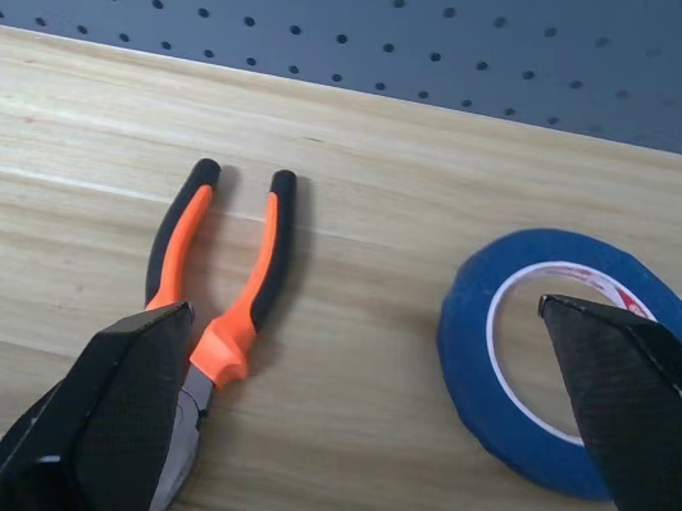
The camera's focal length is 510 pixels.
Tell me if the spot at x=163, y=340 is nearer to the camera than 0.05 m. No
distance camera the spot at x=653, y=211 About 0.268 m
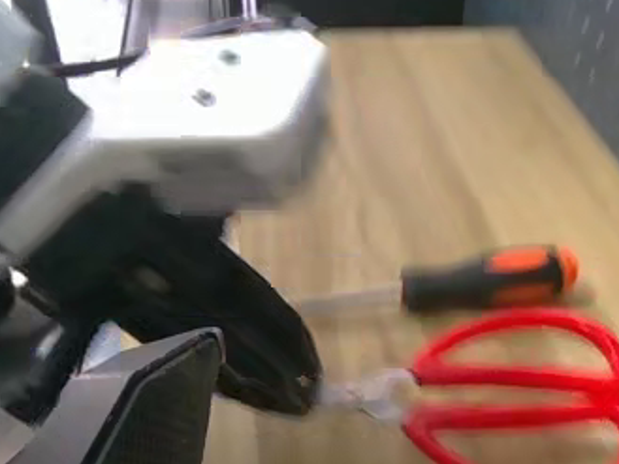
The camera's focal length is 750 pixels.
Tell me if the spot at x=64, y=215 is nearer to the camera than 0.11 m. No
distance camera the spot at x=279, y=232 About 0.400 m
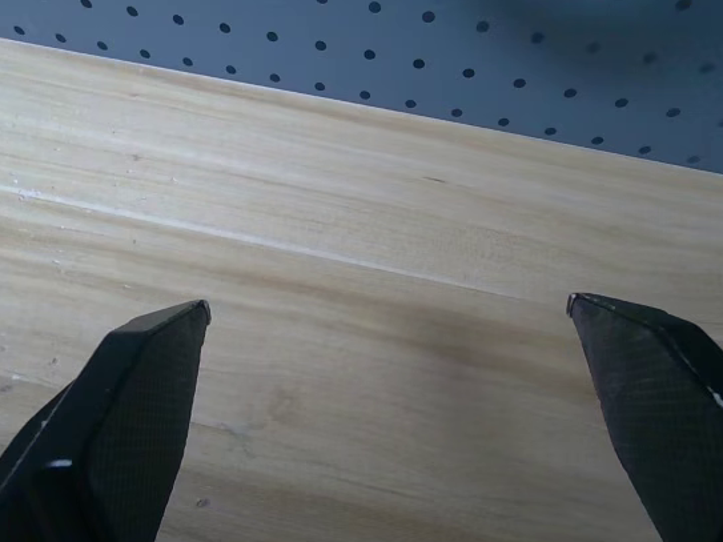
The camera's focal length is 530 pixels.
Tell me if the spot at x=217, y=187 is nearer to the camera than 0.12 m. No
distance camera the spot at x=131, y=45 About 0.268 m
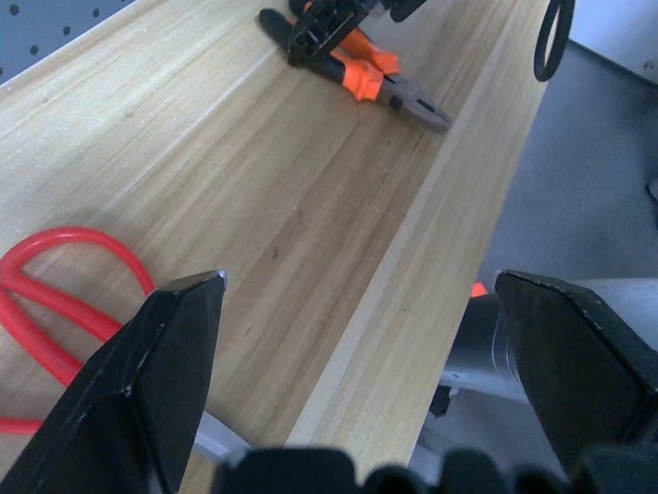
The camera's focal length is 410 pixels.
Tell me if the spot at x=31, y=352 is nearer to the camera than 0.07 m. No
distance camera the spot at x=284, y=107 About 0.260 m
